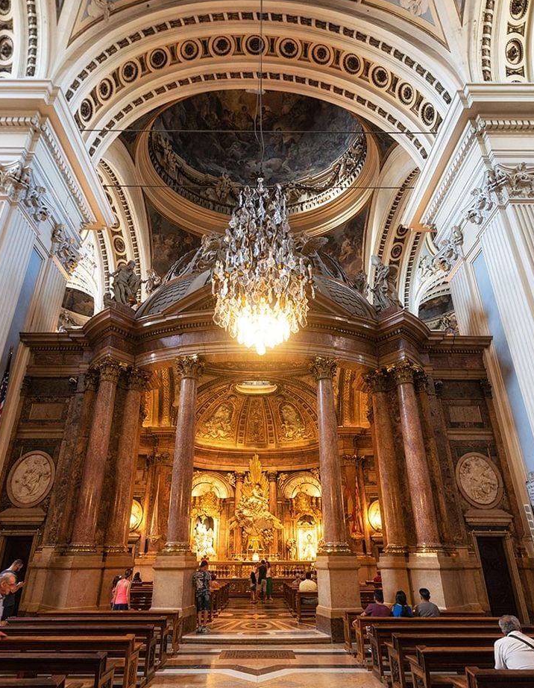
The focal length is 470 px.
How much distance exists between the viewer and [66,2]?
11888 millimetres

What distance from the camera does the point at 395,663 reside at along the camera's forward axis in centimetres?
561

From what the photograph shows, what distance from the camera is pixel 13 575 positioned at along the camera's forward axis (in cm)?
481

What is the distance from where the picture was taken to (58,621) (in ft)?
20.8

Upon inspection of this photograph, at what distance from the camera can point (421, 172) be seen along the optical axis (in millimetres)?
13767

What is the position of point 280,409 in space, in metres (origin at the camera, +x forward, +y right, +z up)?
(19.11, 0.52, -2.62)

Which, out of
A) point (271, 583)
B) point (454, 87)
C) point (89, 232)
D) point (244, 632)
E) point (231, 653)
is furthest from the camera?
point (89, 232)

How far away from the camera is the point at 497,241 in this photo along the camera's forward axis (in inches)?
426

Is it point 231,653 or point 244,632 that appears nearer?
point 231,653

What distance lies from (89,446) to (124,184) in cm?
1253

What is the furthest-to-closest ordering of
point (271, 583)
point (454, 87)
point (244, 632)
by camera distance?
1. point (271, 583)
2. point (454, 87)
3. point (244, 632)

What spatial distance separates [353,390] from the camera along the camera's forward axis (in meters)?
16.4

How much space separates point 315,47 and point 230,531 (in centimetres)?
1753

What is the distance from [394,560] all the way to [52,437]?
8377 mm

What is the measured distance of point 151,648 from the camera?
6096 mm

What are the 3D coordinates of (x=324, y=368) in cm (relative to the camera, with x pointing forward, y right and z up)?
(1156, 138, -59)

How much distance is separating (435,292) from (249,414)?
474 inches

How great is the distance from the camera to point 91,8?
12294mm

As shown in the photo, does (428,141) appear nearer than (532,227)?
No

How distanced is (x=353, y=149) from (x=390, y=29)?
7821 millimetres

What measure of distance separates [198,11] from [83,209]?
22.0ft

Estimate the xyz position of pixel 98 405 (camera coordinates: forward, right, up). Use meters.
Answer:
(11.21, -4.02, -1.46)

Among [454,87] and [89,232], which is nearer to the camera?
[454,87]
